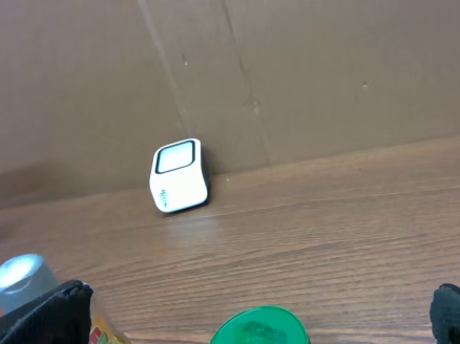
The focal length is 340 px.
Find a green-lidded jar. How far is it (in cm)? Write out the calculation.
Position in the image: (262, 338)
Endpoints: (213, 335), (308, 335)
Span in the image = 308 - 213 = 95 px
Physical span: about 6.2 cm
Depth = focal length * physical span / span in the image = 340 * 6.2 / 95 = 22.2 cm
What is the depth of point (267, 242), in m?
0.439
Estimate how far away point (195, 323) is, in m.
0.346
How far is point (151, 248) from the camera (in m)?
0.500
